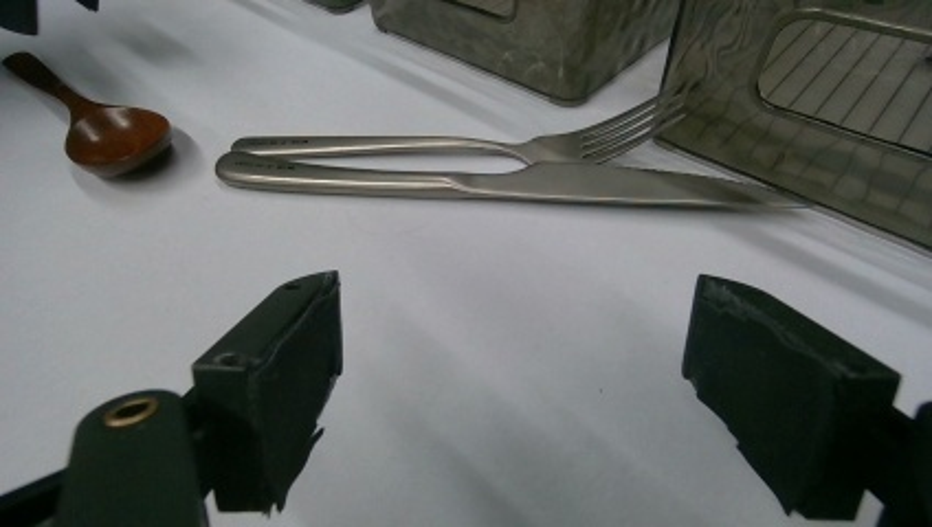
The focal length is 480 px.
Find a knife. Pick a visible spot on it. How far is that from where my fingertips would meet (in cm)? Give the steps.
Where the fingertips would meet: pixel (503, 291), depth: about 11.2 cm
Knife: pixel (546, 181), depth: about 18.4 cm
Forward = object depth - fingertip depth = 18.4 - 11.2 = 7.2 cm
Right of the fingertips: about 2.2 cm
Down from the fingertips: about -3.8 cm
Total distance = sqrt(forward^2 + right^2 + down^2) = sqrt(7.2^2 + 2.2^2 + (-3.8)^2) = 8.4 cm
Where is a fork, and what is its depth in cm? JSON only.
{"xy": [596, 143], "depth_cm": 19.5}
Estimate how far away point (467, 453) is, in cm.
12.4
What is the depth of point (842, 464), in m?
0.064
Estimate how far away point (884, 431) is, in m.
0.060
